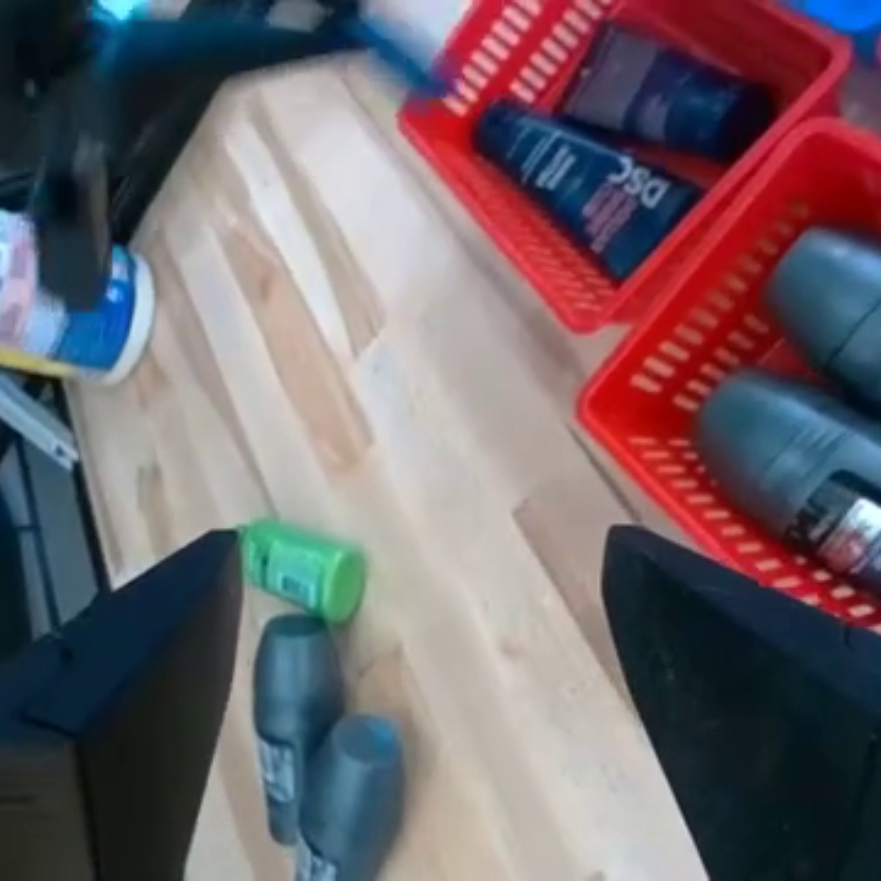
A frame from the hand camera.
Does the grey rounded bottle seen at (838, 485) have to move farther from or closer to the camera to get to the red basket seen at (517, 47)?
(1) farther (2) closer
Answer:
1
In the image, should the grey rounded bottle move up or down to reach the red basket seen at (517, 47)?
(1) down (2) up
Answer:
2
The red basket seen at (517, 47) is where the grey rounded bottle has to end up. Which way does it move, left or right?
(1) right (2) left
Answer:
2
